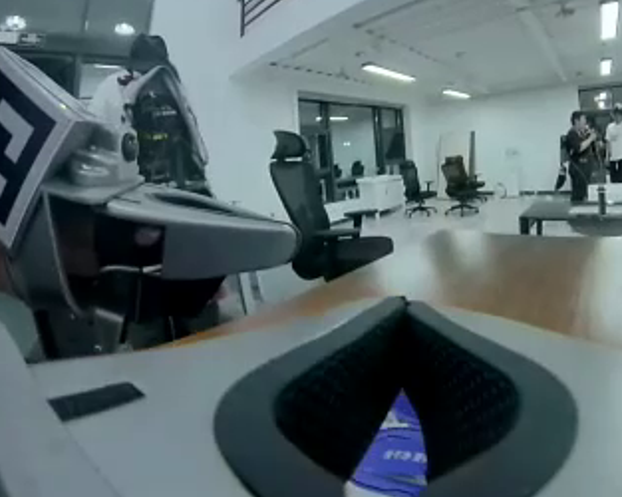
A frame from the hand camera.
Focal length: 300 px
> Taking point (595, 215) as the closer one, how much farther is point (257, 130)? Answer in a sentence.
My estimate is 11.3 ft.
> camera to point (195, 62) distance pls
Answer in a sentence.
Point (195, 62) sits about 12.5 ft away.
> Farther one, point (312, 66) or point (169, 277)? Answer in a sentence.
I think point (312, 66).
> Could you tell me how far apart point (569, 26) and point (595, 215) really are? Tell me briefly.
About 9.6 ft apart.
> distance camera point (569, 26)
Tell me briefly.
About 6.5 ft.
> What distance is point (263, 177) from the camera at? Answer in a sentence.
It's 16.0 ft away.
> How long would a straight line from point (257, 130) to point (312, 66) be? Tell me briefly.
Straight line: 4.6 ft.
